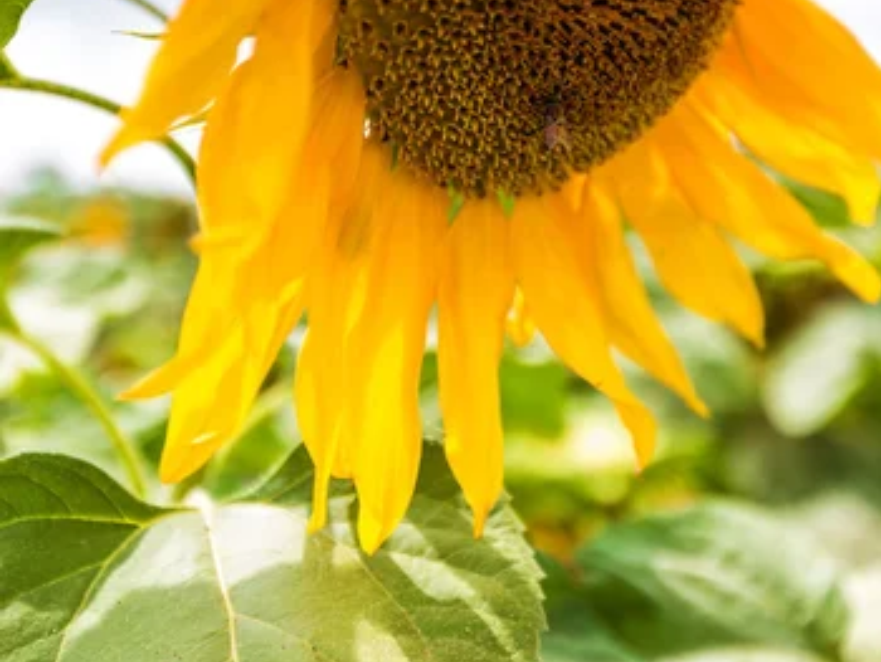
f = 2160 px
The depth of the curved yellow petal at (328, 270) is 57.4 centimetres.
From where the picture was taken, the surface at (610, 590) is about 80.5 centimetres away.
From the surface at (610, 590) to the curved yellow petal at (328, 270) it is 28.1 centimetres.
Between the surface at (660, 605) and the surface at (605, 91), the one more in the foreground is the surface at (605, 91).
From the lens, the surface at (96, 655) is about 53.5 centimetres away.
